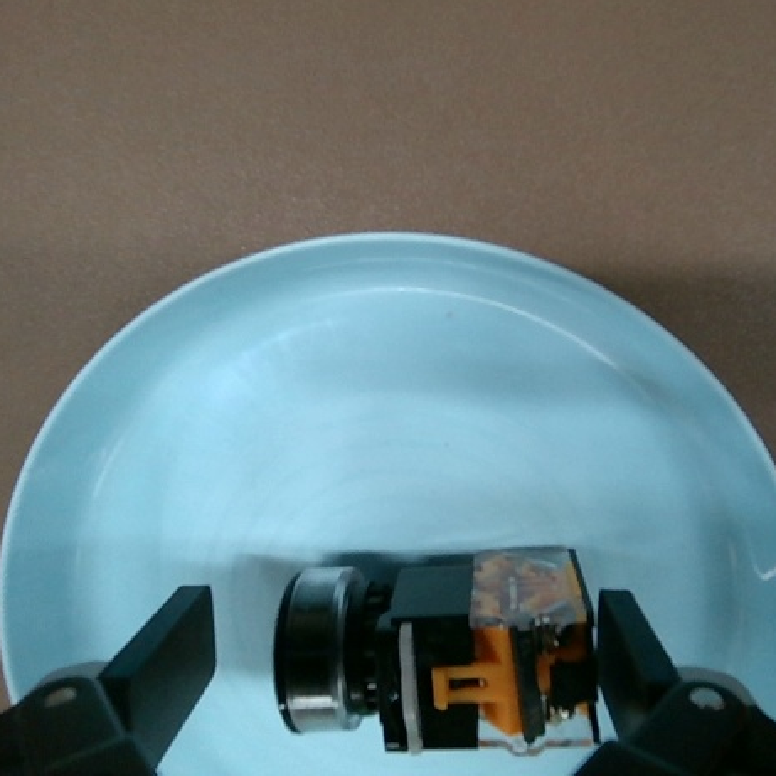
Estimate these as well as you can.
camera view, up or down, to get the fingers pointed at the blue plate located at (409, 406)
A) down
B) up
B)
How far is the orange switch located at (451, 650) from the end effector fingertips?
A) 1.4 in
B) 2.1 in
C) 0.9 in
A)
